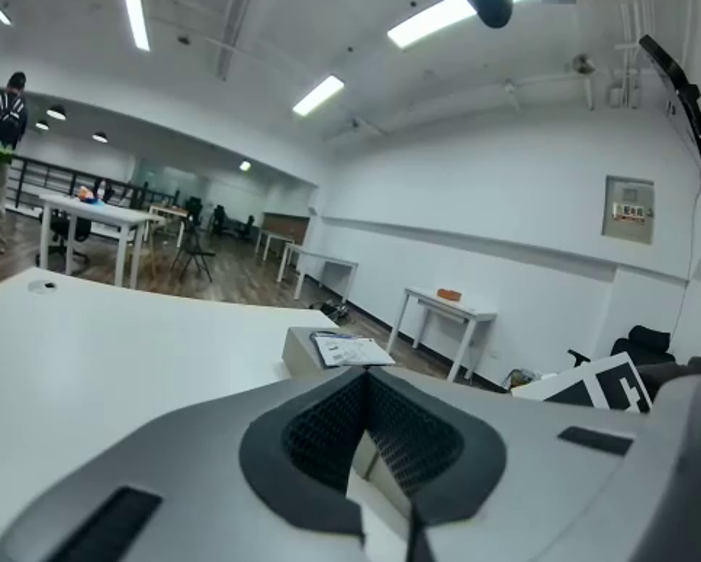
From the lens, point <341, 201> is about 4.11 m away.
From the lens, point <398, 357> is about 2.26 m away.
From the lens, point <295, 64> is about 2.34 m away.
From the lens, point <376, 286> is about 3.28 m away.
